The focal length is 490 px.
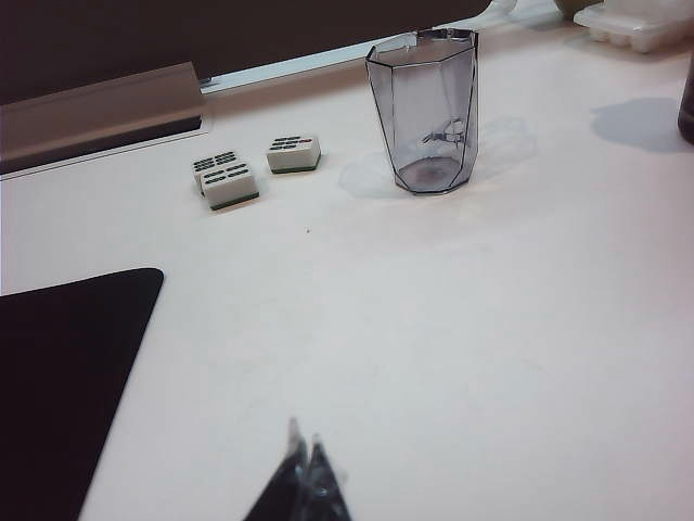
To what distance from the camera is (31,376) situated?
0.30 meters

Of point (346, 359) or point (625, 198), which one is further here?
point (625, 198)

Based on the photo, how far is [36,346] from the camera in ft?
1.04

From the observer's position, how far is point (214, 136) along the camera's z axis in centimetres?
56.7

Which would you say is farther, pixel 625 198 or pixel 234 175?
pixel 234 175

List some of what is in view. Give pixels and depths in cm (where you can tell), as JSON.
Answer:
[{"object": "clear faceted cup", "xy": [422, 115]}, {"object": "mat", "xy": [65, 369], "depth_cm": 29.6}]

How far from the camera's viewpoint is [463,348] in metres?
0.26

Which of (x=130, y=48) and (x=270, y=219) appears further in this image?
(x=130, y=48)

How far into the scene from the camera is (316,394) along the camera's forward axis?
0.25 meters

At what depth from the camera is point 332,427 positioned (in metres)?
0.24

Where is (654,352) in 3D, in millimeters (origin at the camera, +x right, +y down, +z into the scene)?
(145, 45, 239)

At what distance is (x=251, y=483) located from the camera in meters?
0.22

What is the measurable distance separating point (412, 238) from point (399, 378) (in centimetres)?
12.2

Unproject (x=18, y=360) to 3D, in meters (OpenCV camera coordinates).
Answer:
(-0.209, 0.064, 0.310)

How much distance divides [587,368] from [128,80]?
2.052ft

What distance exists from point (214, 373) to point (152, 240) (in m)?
0.17

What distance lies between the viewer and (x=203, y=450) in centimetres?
23.7

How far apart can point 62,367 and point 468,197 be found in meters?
0.30
